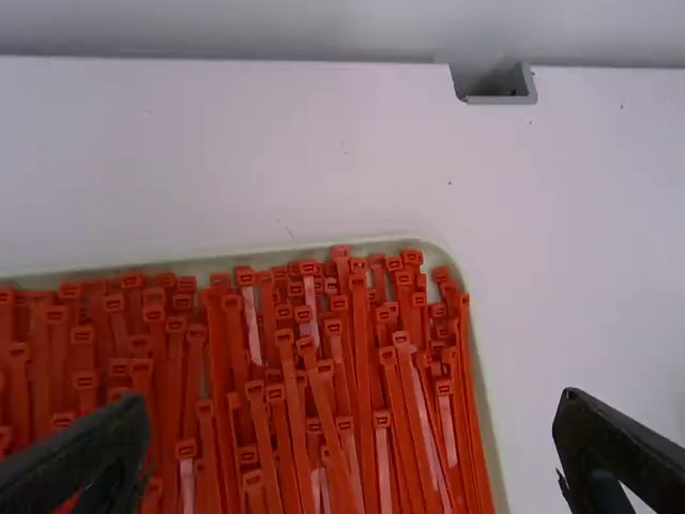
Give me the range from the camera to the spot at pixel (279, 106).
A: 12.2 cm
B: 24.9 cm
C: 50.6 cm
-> B
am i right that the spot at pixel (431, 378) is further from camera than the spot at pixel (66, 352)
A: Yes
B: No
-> A
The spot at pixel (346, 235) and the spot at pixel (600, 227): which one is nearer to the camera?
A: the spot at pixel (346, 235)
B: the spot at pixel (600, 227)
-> A
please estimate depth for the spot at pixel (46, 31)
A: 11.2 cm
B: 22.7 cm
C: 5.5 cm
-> B
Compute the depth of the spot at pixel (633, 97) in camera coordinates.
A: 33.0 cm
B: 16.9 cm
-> A
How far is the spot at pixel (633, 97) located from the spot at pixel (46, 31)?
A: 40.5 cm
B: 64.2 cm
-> A
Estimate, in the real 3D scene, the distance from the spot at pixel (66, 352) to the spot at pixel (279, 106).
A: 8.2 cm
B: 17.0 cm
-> B
